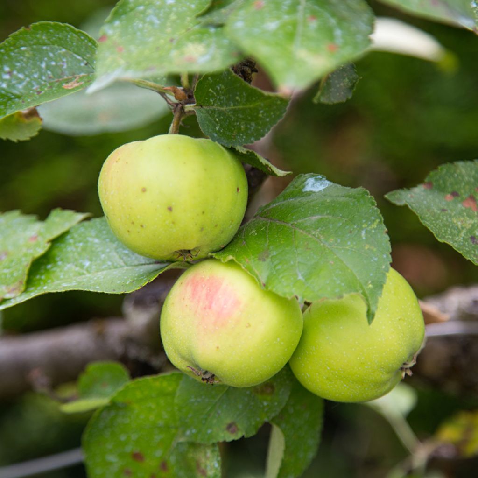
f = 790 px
Side to side, the width of the green leaf at <316, 242> is about 50 mm.
The depth of the green leaf at <316, 242> is 320 mm.
Seen from the camera, the green apple at <172, 196> lies at a depth of 315 mm.
Looking through the camera, the apple stem at <176, 119> is about 349 mm away.
